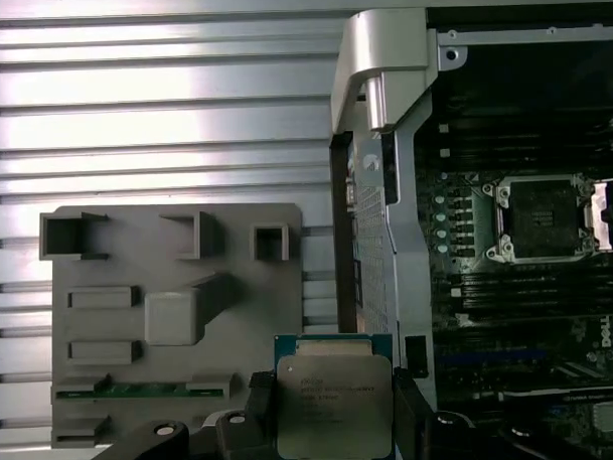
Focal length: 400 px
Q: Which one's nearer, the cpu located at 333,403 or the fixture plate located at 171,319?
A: The cpu
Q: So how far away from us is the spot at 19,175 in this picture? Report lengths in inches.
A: 14.2 inches
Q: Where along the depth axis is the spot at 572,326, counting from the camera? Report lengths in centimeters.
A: 33.8 centimeters
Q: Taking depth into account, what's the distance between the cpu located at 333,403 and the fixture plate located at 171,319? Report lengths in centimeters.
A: 10.5 centimeters
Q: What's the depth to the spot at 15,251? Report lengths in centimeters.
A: 35.8 centimeters
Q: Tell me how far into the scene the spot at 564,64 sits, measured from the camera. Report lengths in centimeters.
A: 22.8 centimeters
